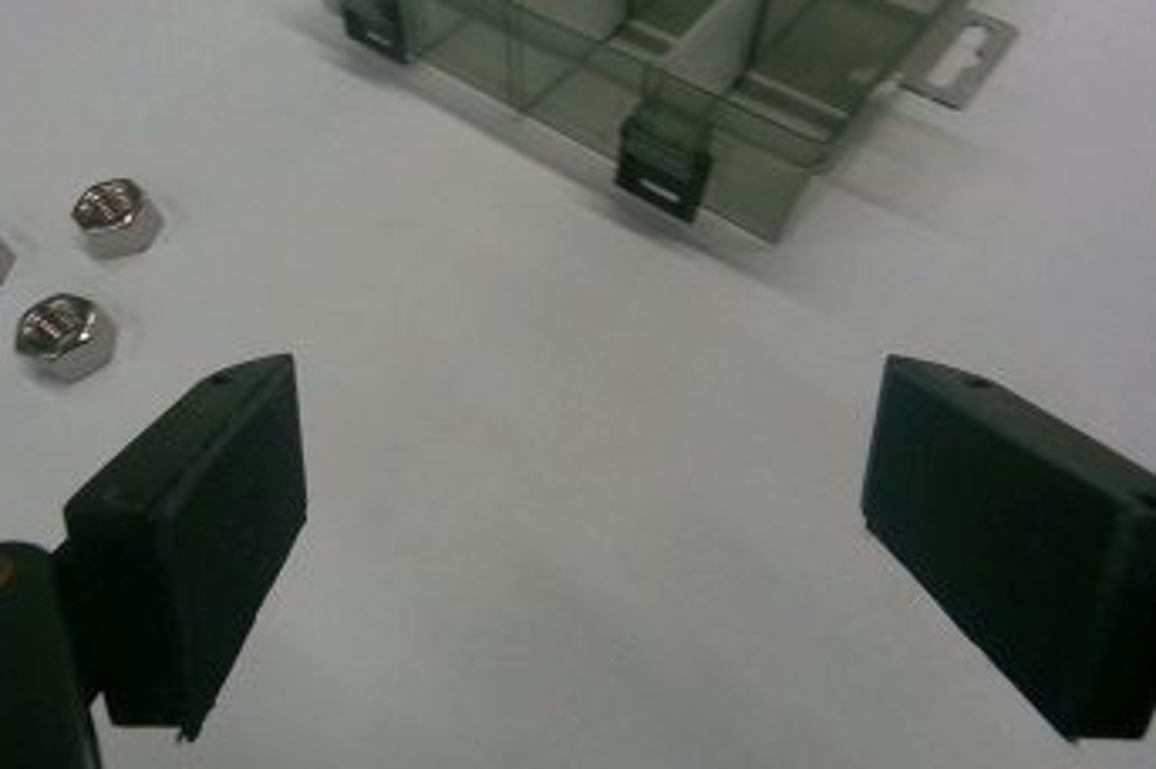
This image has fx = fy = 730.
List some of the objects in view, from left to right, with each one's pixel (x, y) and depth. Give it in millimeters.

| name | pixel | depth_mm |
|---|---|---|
| silver hex nut | [69, 338] | 192 |
| silver hex nut | [116, 217] | 215 |

